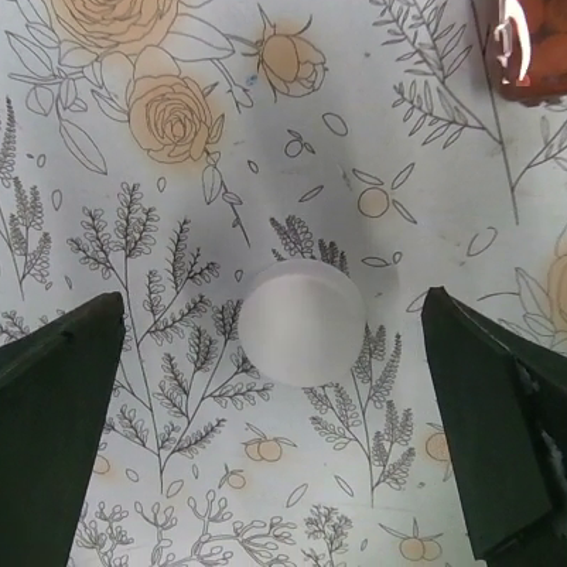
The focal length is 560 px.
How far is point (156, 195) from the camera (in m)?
0.174
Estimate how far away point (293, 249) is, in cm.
17.3
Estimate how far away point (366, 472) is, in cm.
19.6
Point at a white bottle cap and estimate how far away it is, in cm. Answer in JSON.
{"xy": [301, 323], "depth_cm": 16.7}
